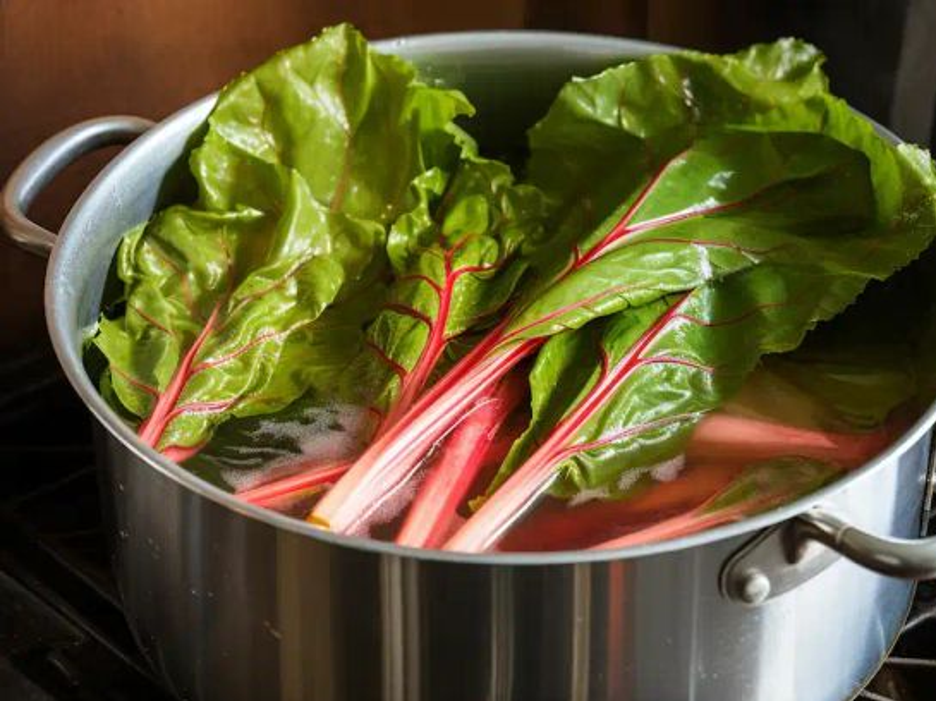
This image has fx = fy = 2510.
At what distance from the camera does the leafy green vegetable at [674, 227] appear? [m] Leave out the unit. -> 0.96
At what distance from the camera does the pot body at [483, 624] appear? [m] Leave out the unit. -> 0.79
